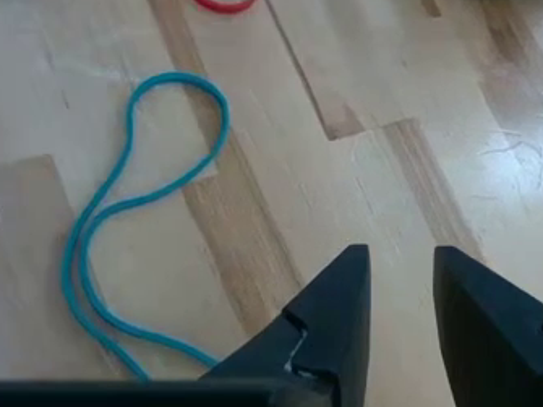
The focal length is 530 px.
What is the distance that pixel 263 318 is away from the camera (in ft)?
0.55

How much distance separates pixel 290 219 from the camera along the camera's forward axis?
179mm

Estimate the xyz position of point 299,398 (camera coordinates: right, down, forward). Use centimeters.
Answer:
(0.2, 1.3, 3.5)

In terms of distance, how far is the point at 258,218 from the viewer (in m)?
0.18

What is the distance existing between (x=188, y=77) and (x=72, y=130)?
40 mm

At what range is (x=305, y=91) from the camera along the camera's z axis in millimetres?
198

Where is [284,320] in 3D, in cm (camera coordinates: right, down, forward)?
(0.2, 1.6, 7.4)

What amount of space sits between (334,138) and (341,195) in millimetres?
22

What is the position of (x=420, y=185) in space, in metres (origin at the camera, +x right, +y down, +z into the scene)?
(0.058, -0.007, 0.201)

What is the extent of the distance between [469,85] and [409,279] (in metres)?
0.10

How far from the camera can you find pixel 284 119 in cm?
19.1

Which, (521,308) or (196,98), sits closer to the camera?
(521,308)

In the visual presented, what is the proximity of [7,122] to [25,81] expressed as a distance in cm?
1.4

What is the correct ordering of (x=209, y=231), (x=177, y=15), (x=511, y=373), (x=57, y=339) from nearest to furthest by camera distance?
1. (x=511, y=373)
2. (x=57, y=339)
3. (x=209, y=231)
4. (x=177, y=15)

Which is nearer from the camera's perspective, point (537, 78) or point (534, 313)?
point (534, 313)

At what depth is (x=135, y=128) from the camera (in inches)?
6.81

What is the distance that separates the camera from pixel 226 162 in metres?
0.18

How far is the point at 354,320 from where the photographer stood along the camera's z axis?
7.2cm

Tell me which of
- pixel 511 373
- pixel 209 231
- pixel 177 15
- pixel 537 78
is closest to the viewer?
pixel 511 373

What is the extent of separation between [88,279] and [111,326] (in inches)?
0.55

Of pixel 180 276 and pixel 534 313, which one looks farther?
pixel 180 276

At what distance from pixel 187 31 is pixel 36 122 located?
0.06 meters

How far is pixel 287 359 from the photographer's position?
0.06 meters
